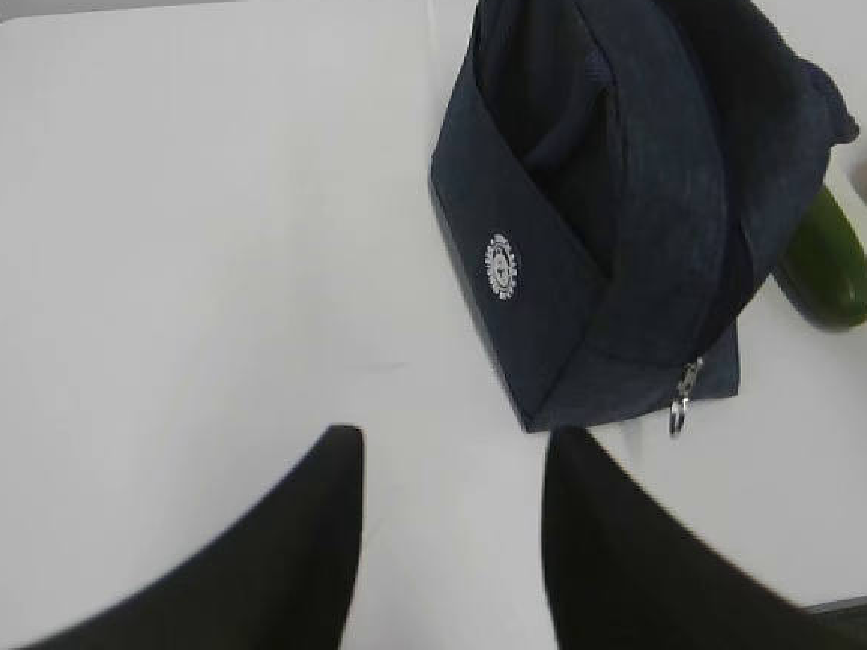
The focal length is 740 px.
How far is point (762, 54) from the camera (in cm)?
29.2
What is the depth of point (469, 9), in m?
0.658
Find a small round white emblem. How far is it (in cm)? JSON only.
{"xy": [504, 264], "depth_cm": 38.0}
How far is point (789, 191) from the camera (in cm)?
28.0
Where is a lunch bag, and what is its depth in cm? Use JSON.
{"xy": [621, 198], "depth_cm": 26.5}
